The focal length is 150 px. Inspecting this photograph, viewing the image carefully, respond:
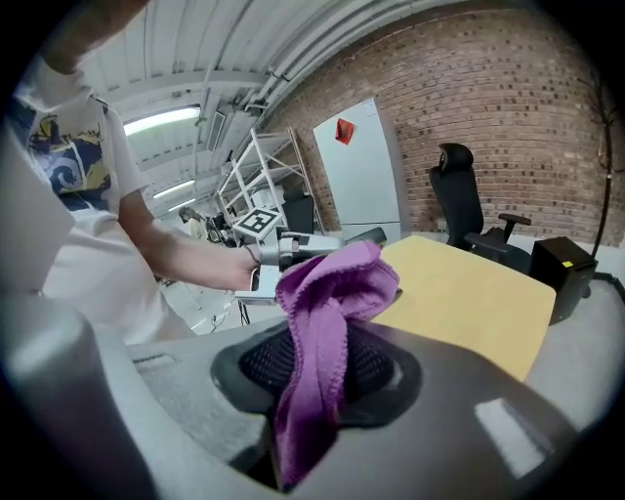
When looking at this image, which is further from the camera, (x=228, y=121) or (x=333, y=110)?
(x=228, y=121)

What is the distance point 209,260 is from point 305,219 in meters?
1.325

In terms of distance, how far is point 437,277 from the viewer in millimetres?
357

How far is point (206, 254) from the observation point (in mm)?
193

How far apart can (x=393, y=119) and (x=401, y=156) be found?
14.12 inches

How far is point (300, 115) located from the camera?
5.204 ft

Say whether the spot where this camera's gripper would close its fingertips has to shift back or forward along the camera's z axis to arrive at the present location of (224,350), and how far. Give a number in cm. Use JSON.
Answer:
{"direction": "back", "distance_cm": 4.9}

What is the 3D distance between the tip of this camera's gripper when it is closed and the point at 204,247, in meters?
0.194

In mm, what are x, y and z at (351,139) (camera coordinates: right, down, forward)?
(228, -709, 846)

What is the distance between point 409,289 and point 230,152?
133.48 inches

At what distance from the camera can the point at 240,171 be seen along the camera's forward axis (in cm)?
238.4

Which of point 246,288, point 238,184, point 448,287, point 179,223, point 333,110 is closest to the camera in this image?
point 246,288

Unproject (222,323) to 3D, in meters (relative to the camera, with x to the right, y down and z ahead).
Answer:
(-1.093, 0.903, 1.423)

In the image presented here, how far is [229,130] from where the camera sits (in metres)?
1.905

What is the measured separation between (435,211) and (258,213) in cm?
155.2

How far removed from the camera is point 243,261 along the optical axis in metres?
0.208

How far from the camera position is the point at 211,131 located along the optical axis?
179.9 centimetres

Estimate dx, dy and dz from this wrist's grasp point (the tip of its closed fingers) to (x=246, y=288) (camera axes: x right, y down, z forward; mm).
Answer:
(-96, 10, 95)

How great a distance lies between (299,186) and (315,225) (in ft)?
2.857

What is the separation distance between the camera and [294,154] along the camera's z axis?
1958 mm

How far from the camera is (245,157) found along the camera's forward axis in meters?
1.812

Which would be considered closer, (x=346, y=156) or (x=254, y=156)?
(x=346, y=156)

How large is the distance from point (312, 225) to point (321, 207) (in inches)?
30.65

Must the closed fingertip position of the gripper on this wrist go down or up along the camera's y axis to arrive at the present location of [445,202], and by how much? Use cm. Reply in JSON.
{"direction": "up", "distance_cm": 30.0}

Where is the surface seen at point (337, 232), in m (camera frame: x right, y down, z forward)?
(0.303, -0.188, 2.136)

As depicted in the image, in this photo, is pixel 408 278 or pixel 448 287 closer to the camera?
pixel 448 287

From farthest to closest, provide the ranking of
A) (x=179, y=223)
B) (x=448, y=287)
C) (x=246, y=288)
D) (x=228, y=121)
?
(x=179, y=223) → (x=228, y=121) → (x=448, y=287) → (x=246, y=288)
